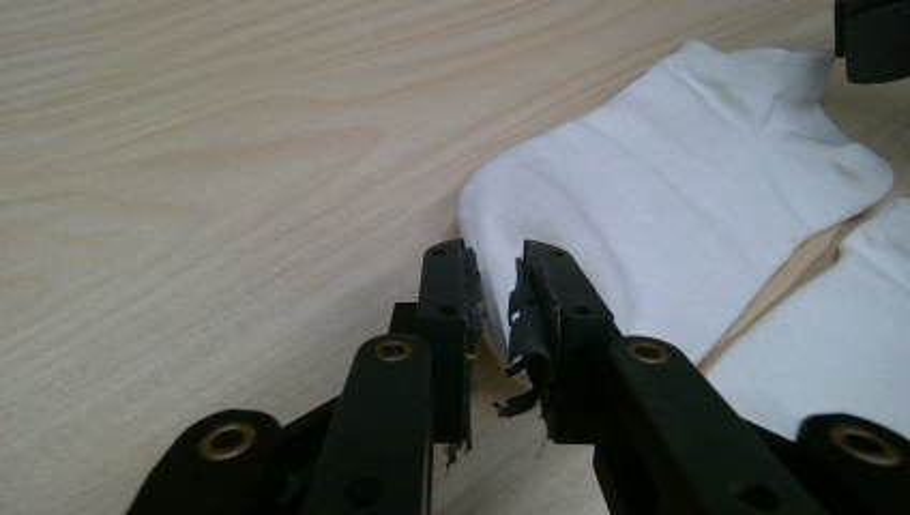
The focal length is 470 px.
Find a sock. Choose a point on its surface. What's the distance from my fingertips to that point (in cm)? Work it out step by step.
Where the fingertips would meet: pixel (494, 288), depth ≈ 11.4 cm
Sock: pixel (677, 187), depth ≈ 15.8 cm
Ahead = object depth - fingertip depth = 15.8 - 11.4 = 4.4 cm
Right of the fingertips ≈ 6.6 cm
Down from the fingertips ≈ -3.1 cm
Total distance = √(ahead² + right² + down²) = √(4.4² + 6.6² + (-3.1)²) = 8.5 cm
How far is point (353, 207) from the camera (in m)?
0.14
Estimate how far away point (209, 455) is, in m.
0.06
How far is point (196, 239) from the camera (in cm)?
12.3
